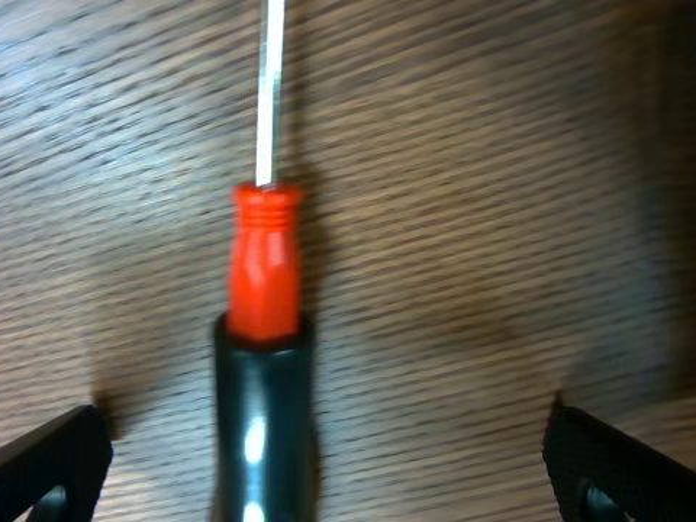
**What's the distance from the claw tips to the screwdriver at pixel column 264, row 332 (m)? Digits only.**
0.031

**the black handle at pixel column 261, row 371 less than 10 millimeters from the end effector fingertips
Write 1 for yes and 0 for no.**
0

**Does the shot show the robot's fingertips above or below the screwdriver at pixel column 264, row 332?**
below

